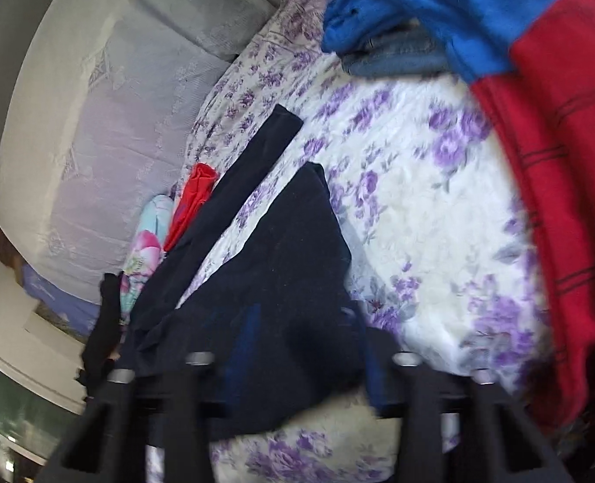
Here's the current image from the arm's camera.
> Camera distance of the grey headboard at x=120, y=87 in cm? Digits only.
72.1
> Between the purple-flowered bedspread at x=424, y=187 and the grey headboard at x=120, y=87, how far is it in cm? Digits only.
109.6
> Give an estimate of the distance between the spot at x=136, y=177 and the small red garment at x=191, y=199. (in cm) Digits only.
56.6
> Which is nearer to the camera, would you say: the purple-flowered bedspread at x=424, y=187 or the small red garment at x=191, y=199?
purple-flowered bedspread
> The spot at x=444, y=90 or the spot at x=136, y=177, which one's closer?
spot at x=444, y=90
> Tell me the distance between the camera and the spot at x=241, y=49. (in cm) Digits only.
72.4
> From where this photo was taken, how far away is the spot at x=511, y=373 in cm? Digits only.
6.3
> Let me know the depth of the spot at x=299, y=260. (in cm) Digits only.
16.6
